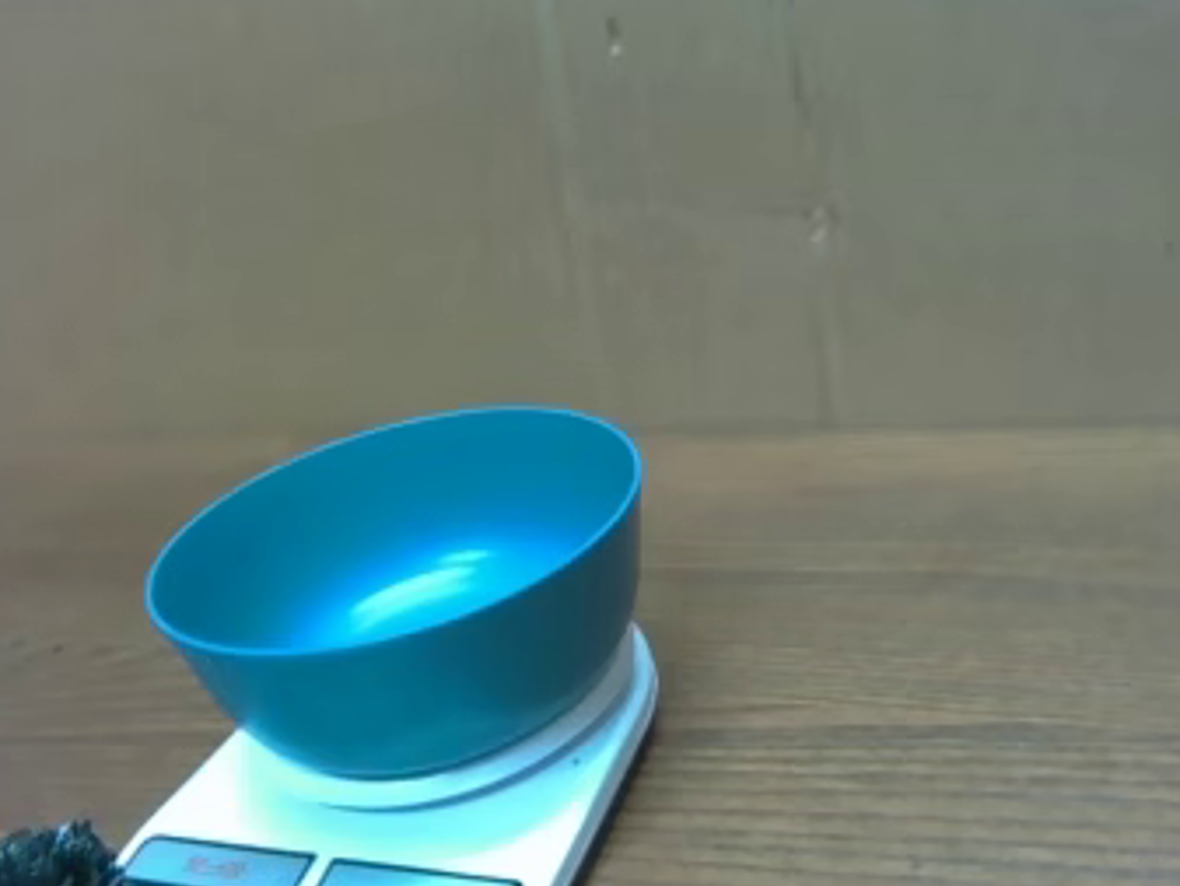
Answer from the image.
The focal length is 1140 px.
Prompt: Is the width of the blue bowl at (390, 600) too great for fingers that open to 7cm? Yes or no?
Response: yes

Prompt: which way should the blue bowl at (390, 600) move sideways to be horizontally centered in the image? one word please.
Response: right

